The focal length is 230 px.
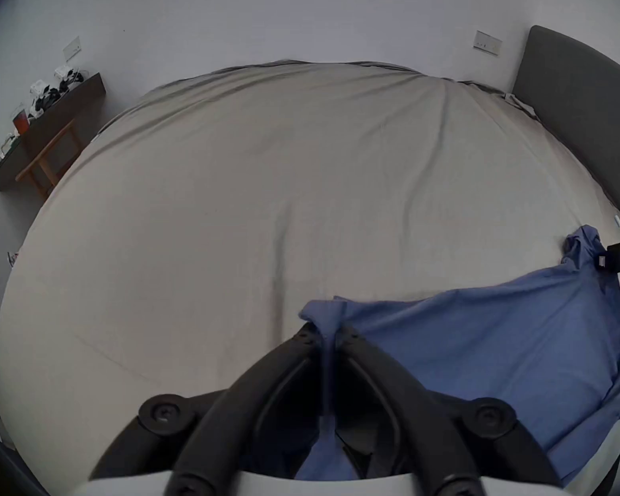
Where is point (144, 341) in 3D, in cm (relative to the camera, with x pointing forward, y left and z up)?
(19.9, 18.7, -10.9)

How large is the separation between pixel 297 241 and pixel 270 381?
0.663 feet

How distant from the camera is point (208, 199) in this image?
30.7 cm

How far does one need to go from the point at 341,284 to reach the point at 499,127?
2.337 feet

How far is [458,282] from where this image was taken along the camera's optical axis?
22.0 centimetres

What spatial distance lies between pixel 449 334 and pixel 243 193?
301mm

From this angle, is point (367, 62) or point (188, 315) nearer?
point (188, 315)

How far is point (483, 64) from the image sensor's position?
634mm

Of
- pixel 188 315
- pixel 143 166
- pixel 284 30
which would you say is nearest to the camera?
pixel 188 315

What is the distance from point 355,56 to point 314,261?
0.987 m

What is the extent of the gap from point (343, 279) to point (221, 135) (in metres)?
0.384

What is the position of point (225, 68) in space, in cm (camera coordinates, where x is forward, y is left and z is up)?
(75.1, 40.0, 78.2)

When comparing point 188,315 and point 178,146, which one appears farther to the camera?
point 178,146

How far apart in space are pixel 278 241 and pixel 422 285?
17.0cm

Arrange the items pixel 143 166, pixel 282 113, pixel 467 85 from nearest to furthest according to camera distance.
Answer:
pixel 143 166 < pixel 282 113 < pixel 467 85

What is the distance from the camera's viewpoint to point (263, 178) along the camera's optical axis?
325mm

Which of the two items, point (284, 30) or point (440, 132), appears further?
point (284, 30)

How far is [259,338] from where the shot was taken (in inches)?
8.06

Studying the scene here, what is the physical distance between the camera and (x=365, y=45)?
0.682 m

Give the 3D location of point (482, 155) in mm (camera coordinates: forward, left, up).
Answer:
(361, -370, 193)

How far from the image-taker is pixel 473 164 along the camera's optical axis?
0.341 meters

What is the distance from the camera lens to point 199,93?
0.595m

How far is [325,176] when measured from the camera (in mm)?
322
